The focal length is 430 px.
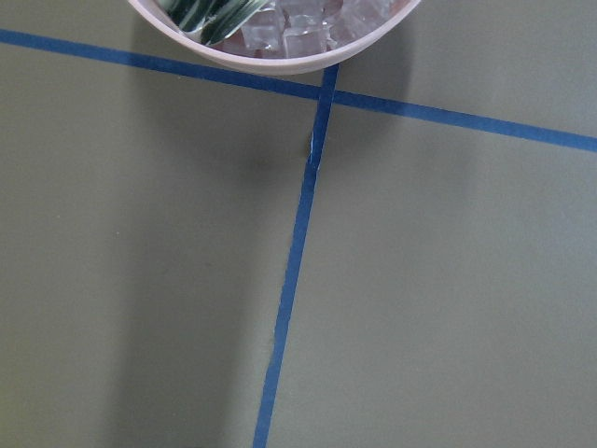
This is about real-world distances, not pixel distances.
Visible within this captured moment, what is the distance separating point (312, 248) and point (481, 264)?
12.6 centimetres

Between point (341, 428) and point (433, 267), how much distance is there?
139mm

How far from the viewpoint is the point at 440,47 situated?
317mm

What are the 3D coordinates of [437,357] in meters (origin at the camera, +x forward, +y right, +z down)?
(0.322, 0.102, 0.101)

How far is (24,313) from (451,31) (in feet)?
1.254

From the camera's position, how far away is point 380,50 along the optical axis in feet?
1.041

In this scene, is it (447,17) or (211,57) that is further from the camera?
(447,17)

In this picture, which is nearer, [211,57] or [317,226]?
[211,57]

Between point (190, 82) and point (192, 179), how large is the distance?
0.072m

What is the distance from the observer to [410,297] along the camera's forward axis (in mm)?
321

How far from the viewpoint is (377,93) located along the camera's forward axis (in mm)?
318

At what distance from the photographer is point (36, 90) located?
0.321 m

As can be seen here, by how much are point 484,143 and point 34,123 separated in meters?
0.336

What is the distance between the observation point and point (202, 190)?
1.055 ft

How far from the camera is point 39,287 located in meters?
0.325

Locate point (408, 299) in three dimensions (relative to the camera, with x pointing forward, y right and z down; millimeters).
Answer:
(321, 81, 57)

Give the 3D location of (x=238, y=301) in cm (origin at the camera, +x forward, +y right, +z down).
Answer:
(32.3, -4.6, 5.9)

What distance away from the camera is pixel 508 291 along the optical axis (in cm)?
32.0

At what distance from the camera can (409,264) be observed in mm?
321

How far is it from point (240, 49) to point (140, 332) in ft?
0.706
